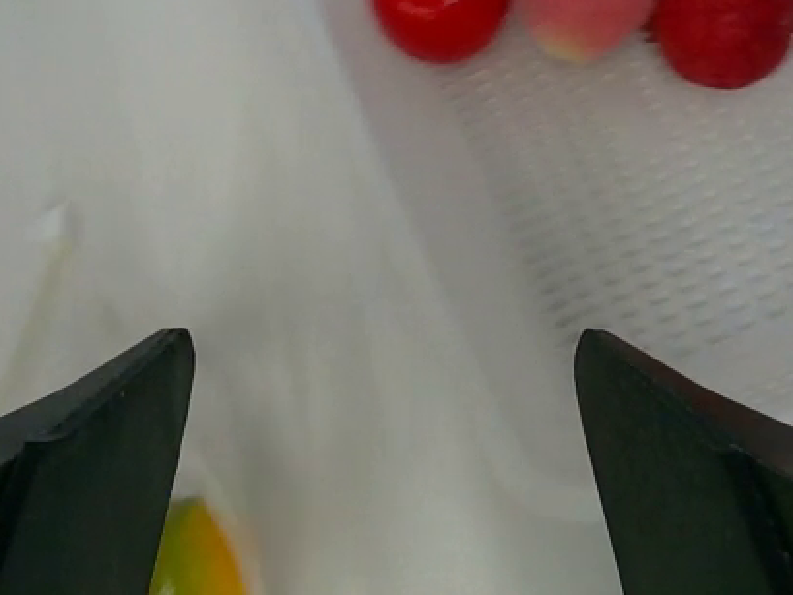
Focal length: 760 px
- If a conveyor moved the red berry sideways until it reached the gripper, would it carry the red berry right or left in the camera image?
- Left
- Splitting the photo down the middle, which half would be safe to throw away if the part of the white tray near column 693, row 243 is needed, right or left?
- Left
